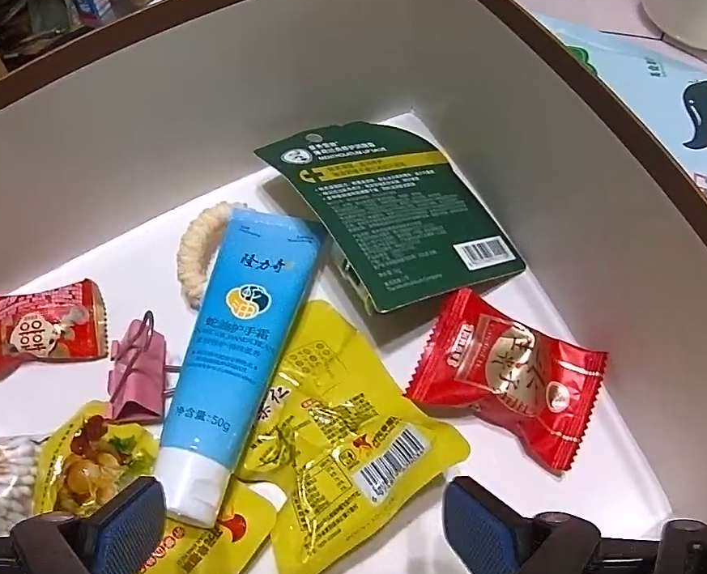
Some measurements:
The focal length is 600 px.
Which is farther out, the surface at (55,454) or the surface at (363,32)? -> the surface at (363,32)
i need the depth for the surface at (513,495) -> 227mm
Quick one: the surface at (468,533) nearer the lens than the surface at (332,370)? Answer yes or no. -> yes
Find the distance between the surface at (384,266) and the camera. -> 238mm
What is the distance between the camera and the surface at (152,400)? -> 241mm
